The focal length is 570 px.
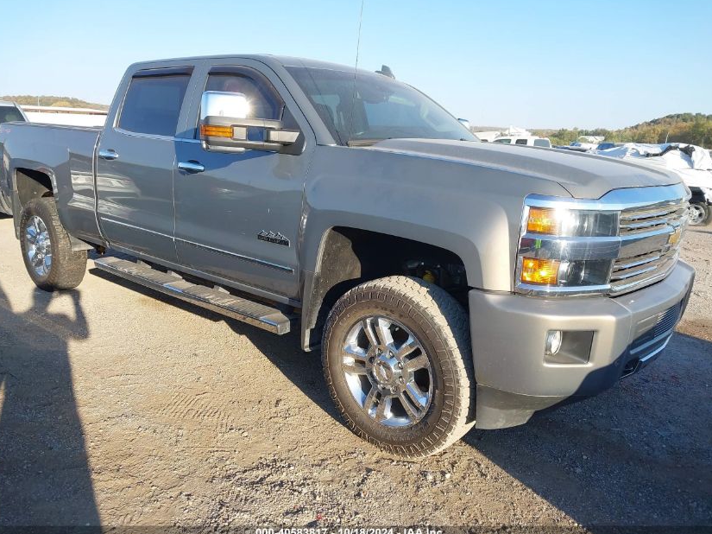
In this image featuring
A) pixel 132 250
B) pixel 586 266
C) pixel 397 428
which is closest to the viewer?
pixel 586 266

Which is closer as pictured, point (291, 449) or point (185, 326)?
point (291, 449)

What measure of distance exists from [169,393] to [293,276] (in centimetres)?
111

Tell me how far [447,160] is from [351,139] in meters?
0.78

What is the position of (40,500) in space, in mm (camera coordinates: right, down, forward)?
(-1383, 1025, 2479)

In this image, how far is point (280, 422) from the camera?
3.25 metres

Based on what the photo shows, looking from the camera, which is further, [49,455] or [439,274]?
[439,274]

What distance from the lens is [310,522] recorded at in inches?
96.1

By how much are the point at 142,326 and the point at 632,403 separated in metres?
3.73

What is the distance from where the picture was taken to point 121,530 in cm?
234

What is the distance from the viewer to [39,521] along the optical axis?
235 centimetres

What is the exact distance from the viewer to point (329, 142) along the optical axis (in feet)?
10.4

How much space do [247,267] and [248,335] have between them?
1153 millimetres

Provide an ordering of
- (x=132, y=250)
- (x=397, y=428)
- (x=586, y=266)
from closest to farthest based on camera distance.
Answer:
1. (x=586, y=266)
2. (x=397, y=428)
3. (x=132, y=250)

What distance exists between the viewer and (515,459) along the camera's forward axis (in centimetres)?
300

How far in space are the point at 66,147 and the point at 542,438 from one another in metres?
4.43

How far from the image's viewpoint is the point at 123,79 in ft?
15.6

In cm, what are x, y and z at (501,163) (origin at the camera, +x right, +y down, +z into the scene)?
(71, -50, 274)

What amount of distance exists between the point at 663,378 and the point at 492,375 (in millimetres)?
2139

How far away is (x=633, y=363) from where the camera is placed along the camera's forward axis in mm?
2711

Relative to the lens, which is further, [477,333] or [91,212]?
[91,212]

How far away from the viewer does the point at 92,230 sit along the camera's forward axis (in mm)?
4857

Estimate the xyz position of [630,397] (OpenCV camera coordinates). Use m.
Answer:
(1.81, 0.85, 3.73)
